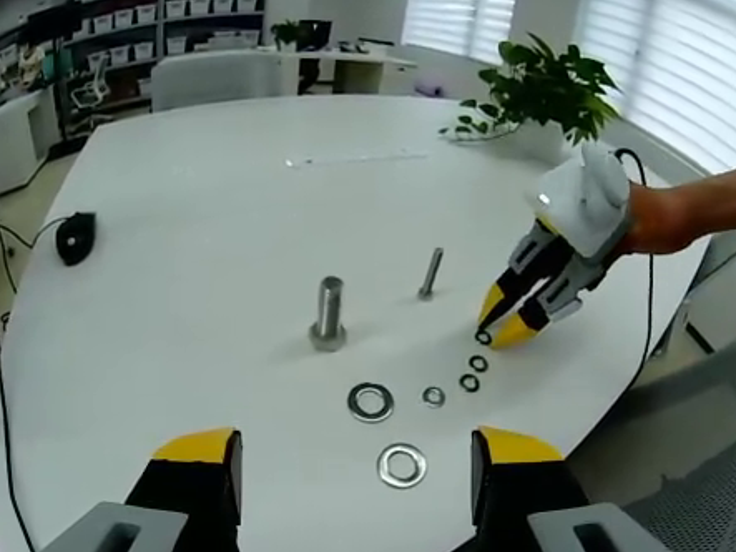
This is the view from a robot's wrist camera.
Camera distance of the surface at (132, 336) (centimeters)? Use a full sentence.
The camera sees the surface at (132, 336) at a depth of 27.3 centimeters.
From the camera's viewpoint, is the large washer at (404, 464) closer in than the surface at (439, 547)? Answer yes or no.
No
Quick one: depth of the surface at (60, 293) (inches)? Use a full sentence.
The distance from the camera to the surface at (60, 293) is 11.4 inches.
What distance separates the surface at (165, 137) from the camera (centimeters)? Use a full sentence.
The surface at (165, 137) has a depth from the camera of 67.8 centimeters.
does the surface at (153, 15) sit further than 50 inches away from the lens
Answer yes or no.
Yes
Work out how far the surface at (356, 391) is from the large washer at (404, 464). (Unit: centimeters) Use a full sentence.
The distance of the surface at (356, 391) from the large washer at (404, 464) is about 7.2 centimeters.
